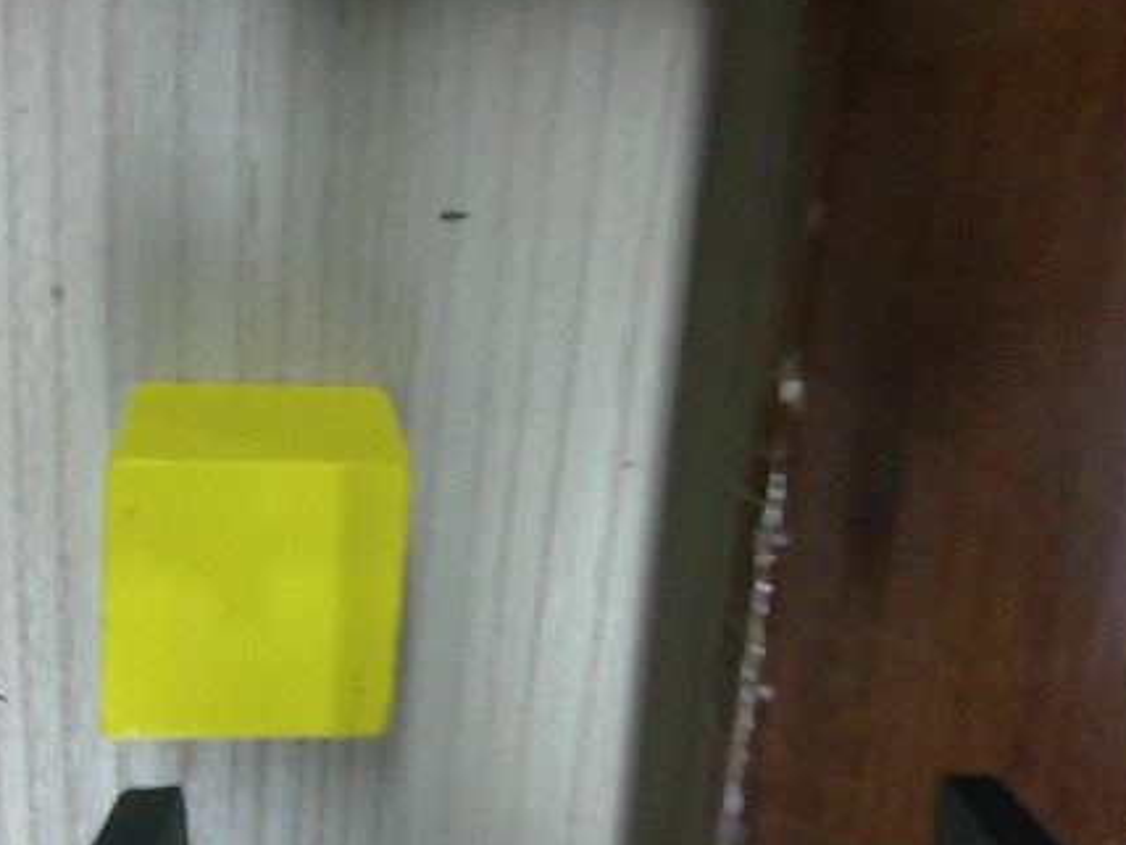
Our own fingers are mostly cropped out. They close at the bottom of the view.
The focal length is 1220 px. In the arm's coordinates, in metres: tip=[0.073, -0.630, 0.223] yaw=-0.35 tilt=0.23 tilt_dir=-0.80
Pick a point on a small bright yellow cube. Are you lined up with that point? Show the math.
Small bright yellow cube: pixel (253, 498)
Going straight down, the gripper lands at: (424, 554)
Error right in the picture ≈ -0.035 m
Error up in the picture ≈ 0.030 m
Picture right, in the arm's axes = (cos(yaw), sin(yaw)) = (cos(-0.35), sin(-0.35)) = (0.939, -0.343)
Picture up, in the arm's axes = (-sin(yaw), cos(yaw)) = (0.343, 0.939)
Move = error right × picture right + error up × picture up = -0.035 × (0.939, -0.343) + 0.030 × (0.343, 0.939) = (-0.023, 0.040) m
Target = tip + move = (0.073, -0.630) + (-0.023, 0.040) = (0.050, -0.590) m
Distance to move = √((-0.023)² + 0.040²) = 0.046 m
Lined up (within 0.02 m)? 0.046 ≥ 0.02, so no
